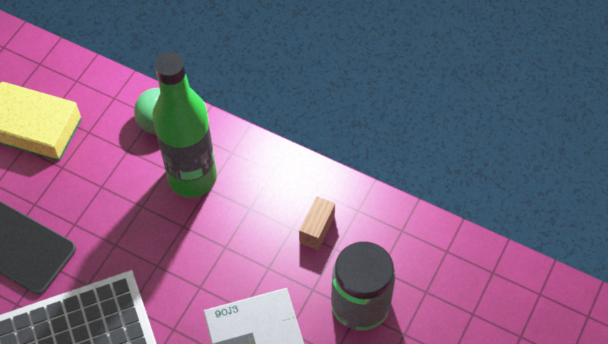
depth of the sponge at x=36, y=122 (mm): 1247
the jar at x=362, y=285 camera range (mm): 1069
the bottle at x=183, y=130 range from camera (mm): 1112
the block at x=317, y=223 camera distance (mm): 1181
the surface at x=302, y=228 observed depth (mm): 1177
distance between the jar at x=362, y=285 and the sponge at x=36, y=122 (mm): 460
direct distance the bottle at x=183, y=130–the block at x=317, y=223 (mm): 192
true distance the surface at x=263, y=138 to the surface at x=302, y=228 (mm): 154
